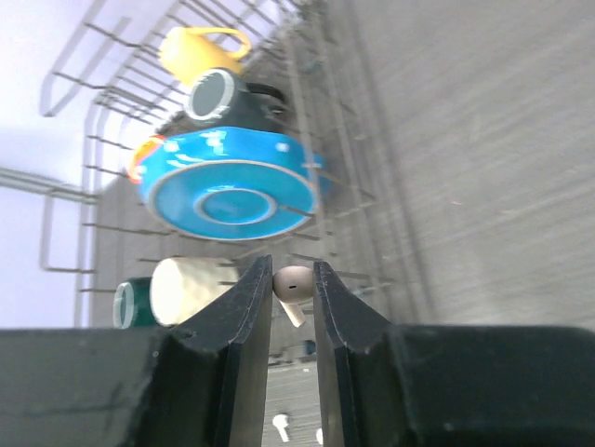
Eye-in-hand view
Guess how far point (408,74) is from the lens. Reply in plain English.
The camera sees point (408,74) at a depth of 43.5 cm.
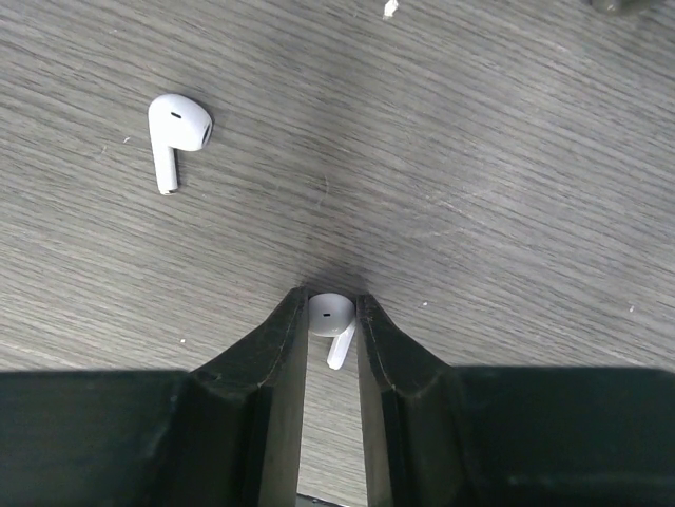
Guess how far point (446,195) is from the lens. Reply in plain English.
The camera sees point (446,195) at a depth of 13.7 cm.
